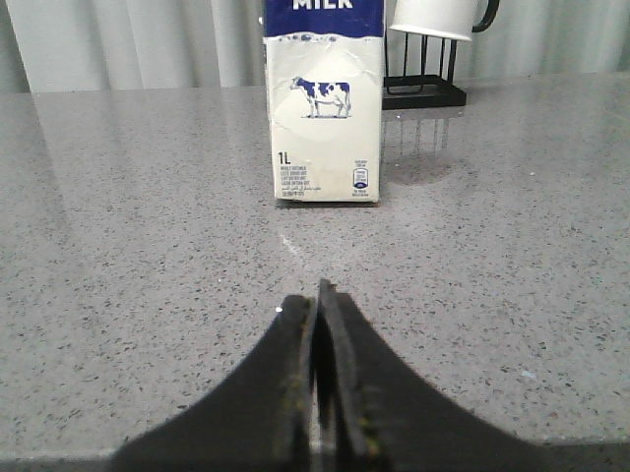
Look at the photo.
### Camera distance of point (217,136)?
0.515 metres

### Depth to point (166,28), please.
0.709 metres

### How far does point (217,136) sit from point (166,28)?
0.293 metres

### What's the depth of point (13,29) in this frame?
0.712 metres

